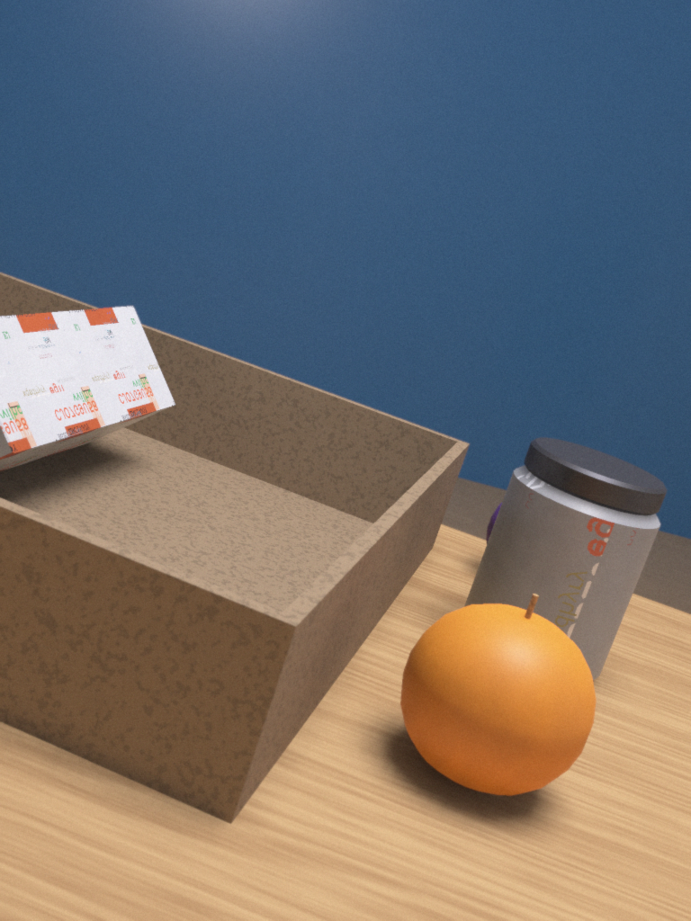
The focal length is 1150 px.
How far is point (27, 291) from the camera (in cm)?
80.6
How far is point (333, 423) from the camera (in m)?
0.768
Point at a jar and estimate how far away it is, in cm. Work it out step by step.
Pixel: (571, 541)
Opposite edges: (494, 524), (637, 581)
Span in pixels = sqrt((637 - 494)^2 + (581 - 524)^2) = 154 px
Actual span: about 7.9 cm
Distance = focal length * actual span / span in pixels = 1150 * 7.9 / 154 = 59.0 cm
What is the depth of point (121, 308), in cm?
70.3
